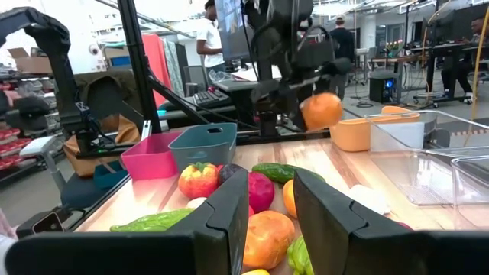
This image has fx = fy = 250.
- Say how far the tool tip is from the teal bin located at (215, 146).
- 449 millimeters in a straight line.
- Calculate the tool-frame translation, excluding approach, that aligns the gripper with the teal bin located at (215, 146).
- Shift 83 millimeters left and 153 millimeters down.
